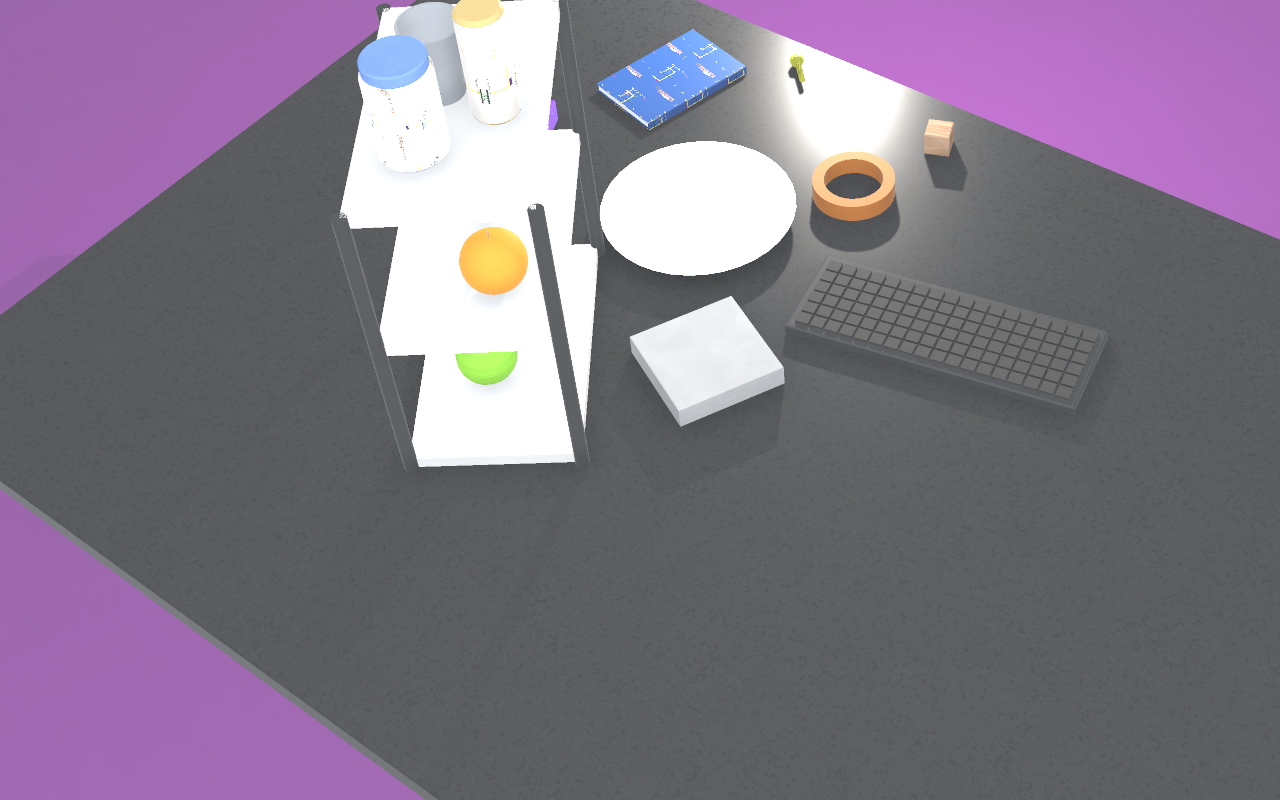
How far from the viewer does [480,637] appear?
2022mm

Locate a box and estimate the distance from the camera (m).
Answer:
(706, 360), 2.219 m

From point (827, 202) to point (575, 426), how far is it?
19.77 inches

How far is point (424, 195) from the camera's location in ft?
6.264

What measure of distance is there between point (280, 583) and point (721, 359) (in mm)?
570

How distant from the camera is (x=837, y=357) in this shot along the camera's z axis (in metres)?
2.242

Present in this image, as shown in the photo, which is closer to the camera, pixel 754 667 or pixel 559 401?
pixel 754 667

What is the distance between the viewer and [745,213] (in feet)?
7.934

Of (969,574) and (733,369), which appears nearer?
(969,574)

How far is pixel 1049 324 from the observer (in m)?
2.222

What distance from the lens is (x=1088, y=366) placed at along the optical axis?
2176 millimetres

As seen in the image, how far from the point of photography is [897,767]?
1869mm

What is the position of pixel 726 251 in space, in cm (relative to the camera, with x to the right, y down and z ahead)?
(10.9, -18.7, 237.2)

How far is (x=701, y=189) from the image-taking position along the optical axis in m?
2.457

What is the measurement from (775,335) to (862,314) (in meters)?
0.107

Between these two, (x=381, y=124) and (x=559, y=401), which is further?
(x=559, y=401)

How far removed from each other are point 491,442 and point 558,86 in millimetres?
665

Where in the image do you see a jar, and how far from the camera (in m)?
(403,103), 1.861 m

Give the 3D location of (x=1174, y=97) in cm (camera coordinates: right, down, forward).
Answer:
(97.6, -55.2, 343.6)
